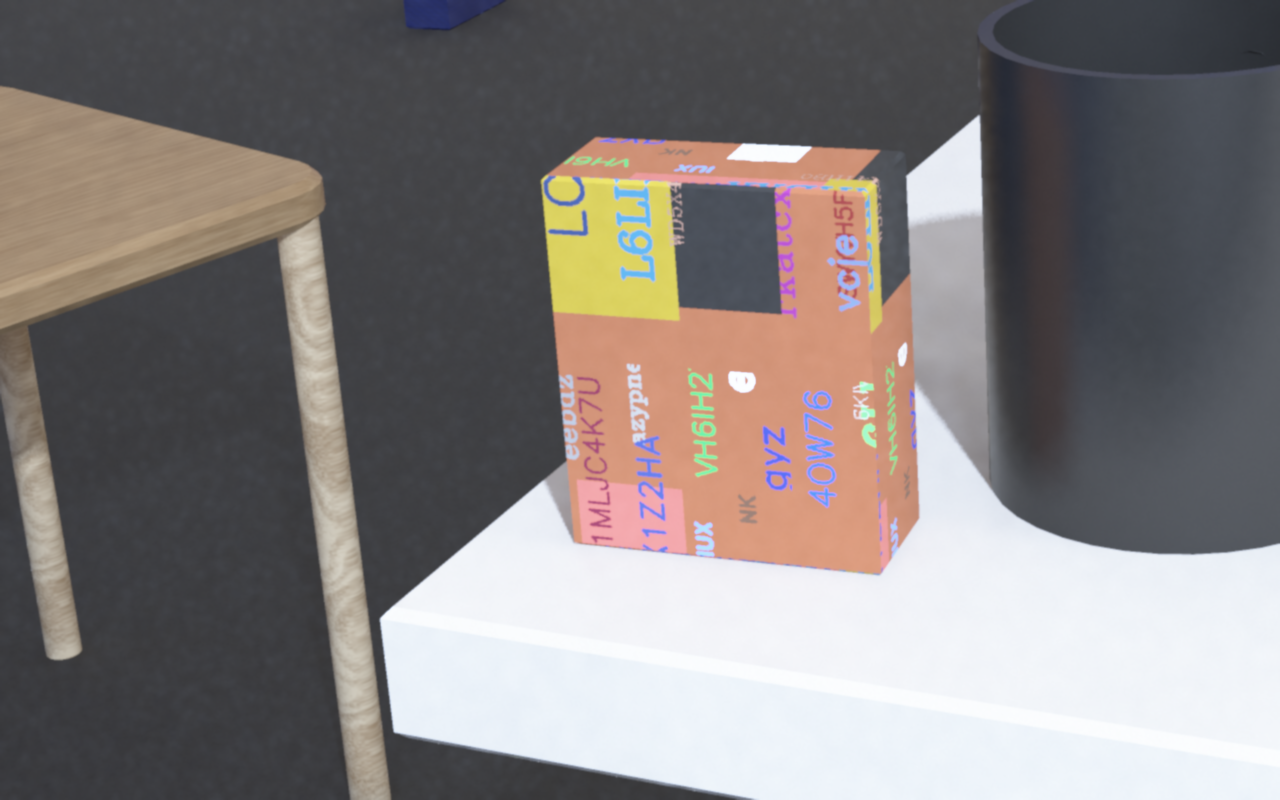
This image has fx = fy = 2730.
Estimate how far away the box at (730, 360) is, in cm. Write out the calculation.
Actual size ≈ 8.5 cm
Edges: (722, 143), (738, 560)
Size in pixels = √((738 - 722)² + (560 - 143)²) = 417 px
Distance from the camera = focal length × actual size / size in pixels = 2730 × 8.5 / 417 = 55.6 cm
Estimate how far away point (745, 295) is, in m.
0.533
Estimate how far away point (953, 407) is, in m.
0.624
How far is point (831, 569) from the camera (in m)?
0.550
